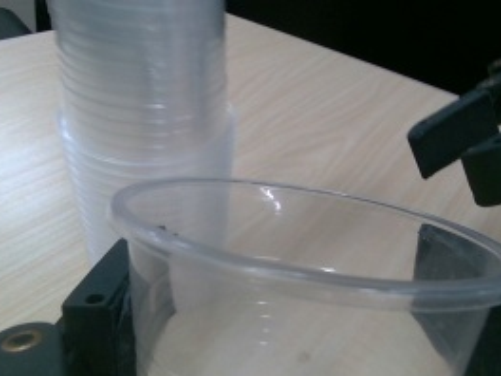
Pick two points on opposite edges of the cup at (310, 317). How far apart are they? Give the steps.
Actual span ~ 5.7 cm
Edge pixels: (133, 317), (484, 317)
Span in the image = 484 - 133 = 351 px
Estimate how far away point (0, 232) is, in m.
0.234
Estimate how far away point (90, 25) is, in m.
0.124
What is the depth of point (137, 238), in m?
0.063
